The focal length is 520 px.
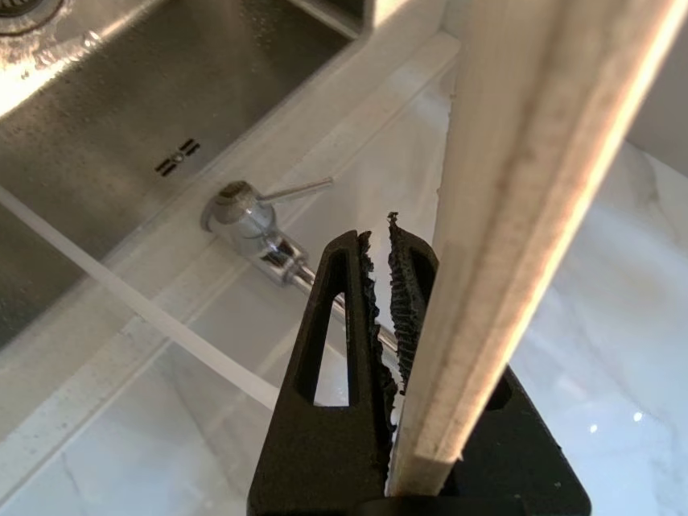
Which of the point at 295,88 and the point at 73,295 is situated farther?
the point at 295,88

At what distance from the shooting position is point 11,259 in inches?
18.31

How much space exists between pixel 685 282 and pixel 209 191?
57.1 cm

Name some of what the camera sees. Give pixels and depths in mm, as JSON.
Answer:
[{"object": "sink", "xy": [56, 137], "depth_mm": 523}]

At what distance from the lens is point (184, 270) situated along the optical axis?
60.4 cm

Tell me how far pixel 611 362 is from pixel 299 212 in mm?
401

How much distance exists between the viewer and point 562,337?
58.4cm

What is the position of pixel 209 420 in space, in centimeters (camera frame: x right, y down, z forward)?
(-14.0, 16.8, 52.3)

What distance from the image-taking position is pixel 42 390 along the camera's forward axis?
488mm

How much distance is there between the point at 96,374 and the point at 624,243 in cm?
63.3

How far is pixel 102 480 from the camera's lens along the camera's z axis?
0.492m

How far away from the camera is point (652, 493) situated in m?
0.524

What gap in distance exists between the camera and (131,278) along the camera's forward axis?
0.513 metres

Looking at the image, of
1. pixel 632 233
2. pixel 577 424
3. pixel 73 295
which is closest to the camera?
pixel 73 295

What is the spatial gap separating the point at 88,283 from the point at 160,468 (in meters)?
0.196

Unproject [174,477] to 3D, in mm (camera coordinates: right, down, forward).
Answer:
(-168, 216, 494)

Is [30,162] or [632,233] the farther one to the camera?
[632,233]

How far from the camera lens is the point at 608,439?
0.539 metres
